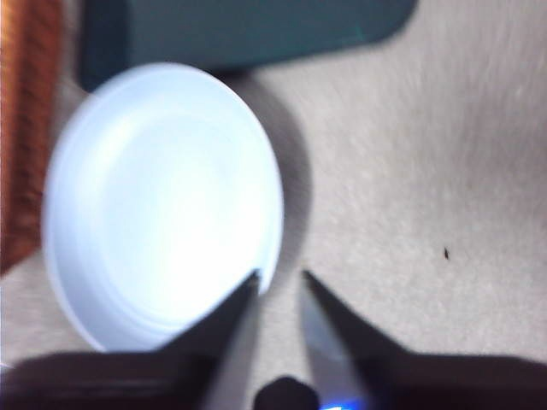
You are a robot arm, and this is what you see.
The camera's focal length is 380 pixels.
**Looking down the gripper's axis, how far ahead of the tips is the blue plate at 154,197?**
~16.3 cm

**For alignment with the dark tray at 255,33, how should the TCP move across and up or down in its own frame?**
left by 1.6 cm; up by 8.4 cm

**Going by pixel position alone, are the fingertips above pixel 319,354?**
yes

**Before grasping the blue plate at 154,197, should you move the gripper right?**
no

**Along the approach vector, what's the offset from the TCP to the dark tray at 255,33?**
~17.2 cm

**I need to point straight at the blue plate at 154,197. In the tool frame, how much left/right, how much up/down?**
left by 9.3 cm; down by 2.7 cm

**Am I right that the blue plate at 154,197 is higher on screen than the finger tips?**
yes

